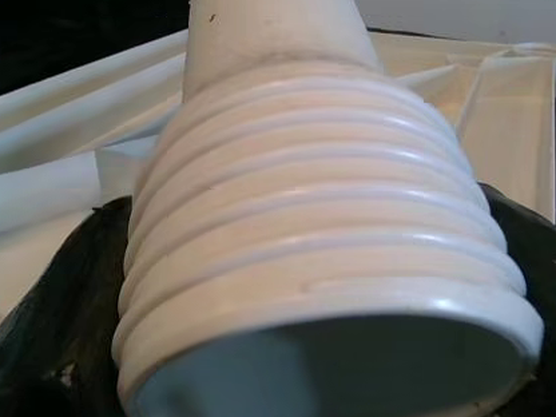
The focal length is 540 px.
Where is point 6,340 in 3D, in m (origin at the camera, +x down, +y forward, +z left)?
(0.015, 0.062, 0.031)

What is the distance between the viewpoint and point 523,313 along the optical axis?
6.3cm

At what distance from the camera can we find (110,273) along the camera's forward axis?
0.07 metres

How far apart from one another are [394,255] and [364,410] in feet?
0.10

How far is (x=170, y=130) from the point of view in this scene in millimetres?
69

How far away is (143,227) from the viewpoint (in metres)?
0.07

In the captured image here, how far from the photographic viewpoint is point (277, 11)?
81 millimetres

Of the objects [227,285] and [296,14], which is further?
[296,14]

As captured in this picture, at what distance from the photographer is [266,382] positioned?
7.7 cm

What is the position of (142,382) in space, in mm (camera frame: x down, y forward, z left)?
(19, 61, 15)

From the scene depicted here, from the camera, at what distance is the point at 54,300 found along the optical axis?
0.213 feet

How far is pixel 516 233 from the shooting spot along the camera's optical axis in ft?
0.24

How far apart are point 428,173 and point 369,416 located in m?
0.04

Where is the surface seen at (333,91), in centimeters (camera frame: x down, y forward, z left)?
(-1.4, 6.5, -0.7)

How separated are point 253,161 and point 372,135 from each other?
0.01 metres

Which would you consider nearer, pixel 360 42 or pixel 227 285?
pixel 227 285

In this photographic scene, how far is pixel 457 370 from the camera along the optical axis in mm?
71

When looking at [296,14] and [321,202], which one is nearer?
[321,202]

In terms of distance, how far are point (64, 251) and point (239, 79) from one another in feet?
0.11
